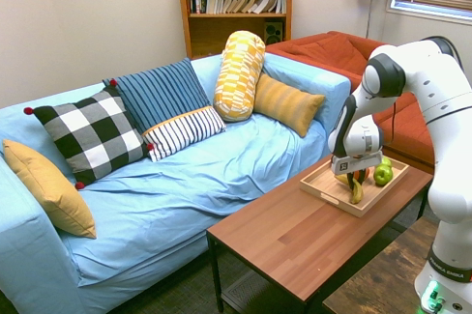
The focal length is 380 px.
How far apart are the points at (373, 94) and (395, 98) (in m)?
0.060
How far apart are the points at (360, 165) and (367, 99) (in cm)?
39.9
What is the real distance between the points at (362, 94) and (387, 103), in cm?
7.7
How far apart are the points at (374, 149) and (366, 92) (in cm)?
24.5
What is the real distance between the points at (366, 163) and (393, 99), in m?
0.413
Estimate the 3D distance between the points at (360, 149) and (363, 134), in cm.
4.8
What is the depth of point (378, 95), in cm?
106.0
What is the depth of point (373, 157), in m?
1.446
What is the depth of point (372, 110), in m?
1.107
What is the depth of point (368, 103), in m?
1.093
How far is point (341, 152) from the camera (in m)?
1.246
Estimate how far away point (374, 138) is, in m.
1.252
